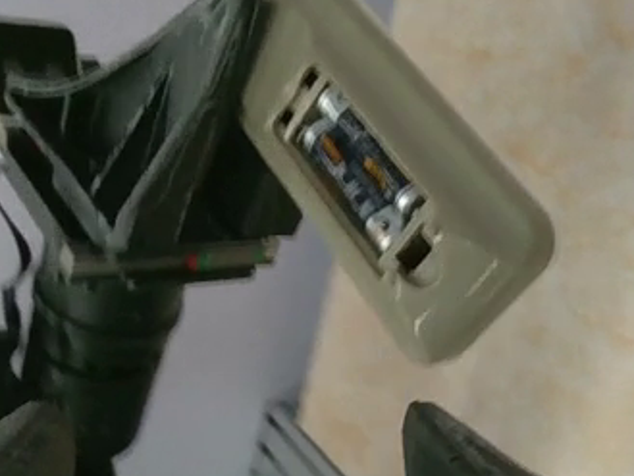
Q: How far away does point (187, 158) sit from the point where this was shot? Measure in millimetres. Format: JSON
A: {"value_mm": 242}
Q: distance from camera to point (357, 16)? Measure in millimetres. Format: JSON
A: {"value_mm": 224}
Q: For point (461, 149) and point (0, 43), whose distance to the camera is larger? Format: JSON
A: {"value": "point (0, 43)"}
Q: Distance of point (172, 133) from the lens? Measure in millimetres. Format: JSON
A: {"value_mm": 240}
Q: Point (334, 158) is how far from the camera? Measure in millimetres. Format: JSON
A: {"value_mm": 220}
Q: At what distance from the camera does point (426, 14) appear? Measure in millimetres. Format: JSON
A: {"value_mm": 635}
